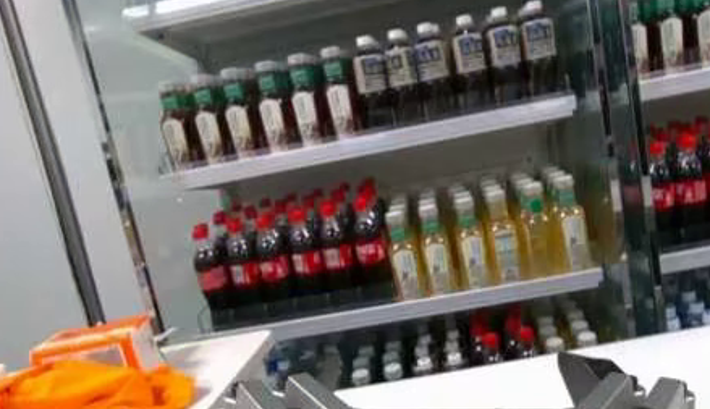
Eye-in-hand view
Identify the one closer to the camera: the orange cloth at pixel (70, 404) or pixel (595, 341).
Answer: the orange cloth at pixel (70, 404)
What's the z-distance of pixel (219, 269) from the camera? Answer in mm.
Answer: 1193 mm
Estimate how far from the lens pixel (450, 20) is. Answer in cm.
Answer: 128.1 cm
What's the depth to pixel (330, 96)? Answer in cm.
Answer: 111.6 cm
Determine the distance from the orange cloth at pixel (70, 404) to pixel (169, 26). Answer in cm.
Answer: 77.4 cm
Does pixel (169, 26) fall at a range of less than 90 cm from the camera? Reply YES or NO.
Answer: NO
